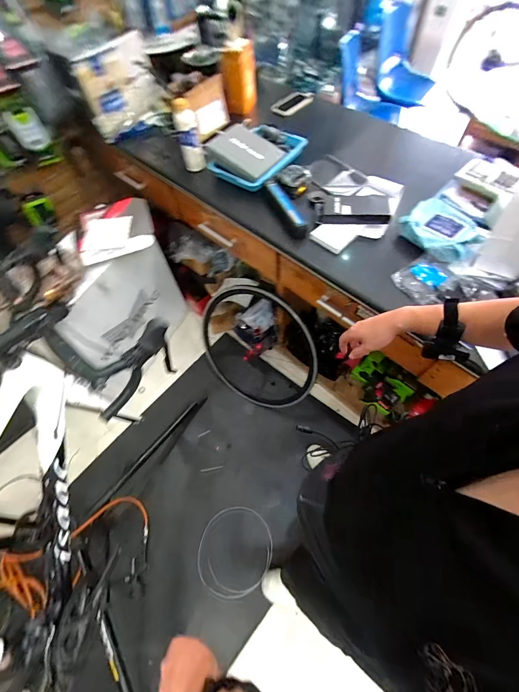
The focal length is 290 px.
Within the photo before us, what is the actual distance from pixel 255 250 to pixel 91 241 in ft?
2.101

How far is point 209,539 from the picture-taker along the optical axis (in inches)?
50.18

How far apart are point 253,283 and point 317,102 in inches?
33.86

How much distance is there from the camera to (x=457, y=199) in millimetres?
944

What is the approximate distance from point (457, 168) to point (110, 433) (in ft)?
6.645

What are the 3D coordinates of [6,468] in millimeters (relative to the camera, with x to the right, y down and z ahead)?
(-1363, 658, 1566)

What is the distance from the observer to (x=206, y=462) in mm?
1430

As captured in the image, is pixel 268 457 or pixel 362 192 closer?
pixel 362 192

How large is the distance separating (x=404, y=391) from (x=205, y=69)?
5.533 feet

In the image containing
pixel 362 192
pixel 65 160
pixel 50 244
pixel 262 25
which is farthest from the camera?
pixel 262 25

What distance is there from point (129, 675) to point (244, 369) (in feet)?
4.151

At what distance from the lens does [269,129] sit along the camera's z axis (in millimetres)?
1075

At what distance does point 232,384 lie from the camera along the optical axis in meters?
1.578

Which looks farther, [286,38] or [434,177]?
[286,38]

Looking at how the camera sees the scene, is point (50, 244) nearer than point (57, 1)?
Yes

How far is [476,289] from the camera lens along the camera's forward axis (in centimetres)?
76.6

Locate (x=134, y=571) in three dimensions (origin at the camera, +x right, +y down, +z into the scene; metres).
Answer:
(-0.521, 0.944, 1.216)

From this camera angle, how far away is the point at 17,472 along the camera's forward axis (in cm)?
159.5

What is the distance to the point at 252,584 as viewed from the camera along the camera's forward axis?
3.892 feet

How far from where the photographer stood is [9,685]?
2.011ft

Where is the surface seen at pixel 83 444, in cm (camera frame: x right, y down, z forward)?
(-93.3, 52.1, 154.2)

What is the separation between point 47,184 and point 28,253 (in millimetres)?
985

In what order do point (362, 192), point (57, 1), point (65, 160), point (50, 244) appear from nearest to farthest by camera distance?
1. point (50, 244)
2. point (362, 192)
3. point (57, 1)
4. point (65, 160)
